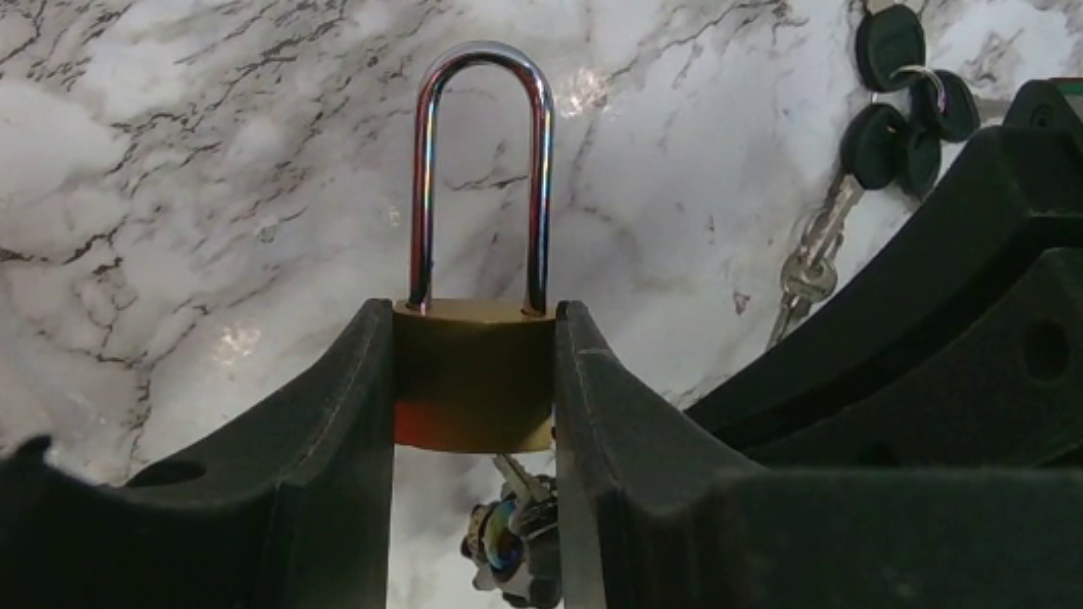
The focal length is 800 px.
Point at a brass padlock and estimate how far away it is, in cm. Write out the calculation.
Location: (475, 360)
Edges: (411, 247), (548, 247)
Span in the image = 548 - 411 = 137 px
Real span ≈ 2.4 cm
Depth = focal length * real span / span in the image = 800 * 2.4 / 137 = 14.0 cm
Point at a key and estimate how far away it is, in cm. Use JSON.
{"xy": [891, 39], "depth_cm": 26.8}
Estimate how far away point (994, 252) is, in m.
0.11
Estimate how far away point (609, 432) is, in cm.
8.6
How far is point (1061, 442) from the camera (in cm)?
9.6
